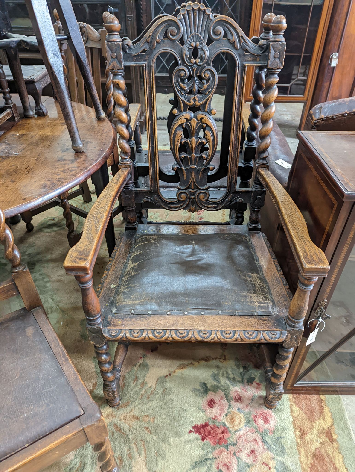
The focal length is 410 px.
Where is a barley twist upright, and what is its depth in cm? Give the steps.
Location: (270, 80)
Opposite edges: (263, 165), (279, 15)
Apparent span = √((279 − 263)² + (165 − 15)²) = 151 px
True span ≈ 46.0 cm
Distance from the camera = focal length × true span / apparent span = 410 × 46.0 / 151 = 124.9 cm
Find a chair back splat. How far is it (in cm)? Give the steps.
Location: (195, 102)
Opposite edges: (195, 3), (204, 208)
Apparent span = √((204 − 195)² + (208 − 3)²) = 205 px
True span ≈ 64.6 cm
Distance from the camera = focal length × true span / apparent span = 410 × 64.6 / 205 = 129.2 cm
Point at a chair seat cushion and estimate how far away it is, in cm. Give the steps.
Location: (193, 286)
Opposite edges: (100, 283), (287, 289)
Apparent span = √((287 − 100)² + (289 − 283)²) = 187 px
True span ≈ 56.2 cm
Distance from the camera = focal length × true span / apparent span = 410 × 56.2 / 187 = 123.2 cm
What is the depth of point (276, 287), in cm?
124.3
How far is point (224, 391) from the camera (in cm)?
142.3
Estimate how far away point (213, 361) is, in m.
1.520
